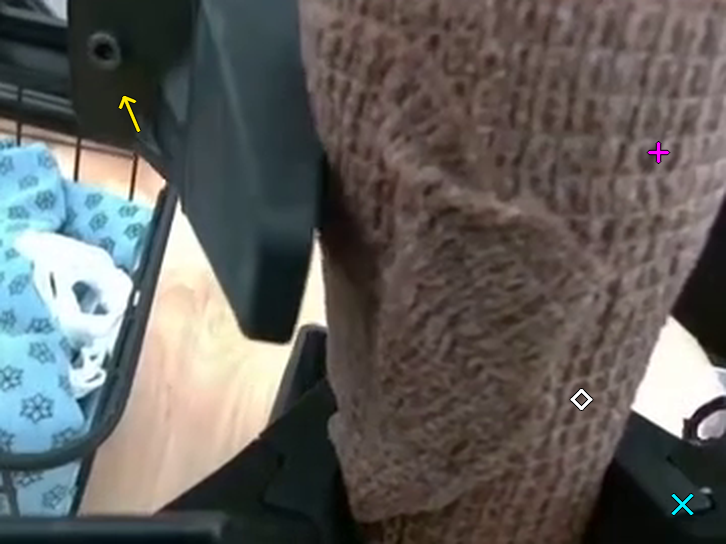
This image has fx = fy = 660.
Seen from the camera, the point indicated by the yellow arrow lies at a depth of 4.2 inches.
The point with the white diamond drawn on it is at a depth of 2.5 inches.
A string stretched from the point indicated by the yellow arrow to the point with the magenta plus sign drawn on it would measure 3.4 inches.
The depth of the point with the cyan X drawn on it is 2.3 inches.
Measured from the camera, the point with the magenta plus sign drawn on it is 2.0 inches away.
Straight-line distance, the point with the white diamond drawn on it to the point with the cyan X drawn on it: 0.5 inches.
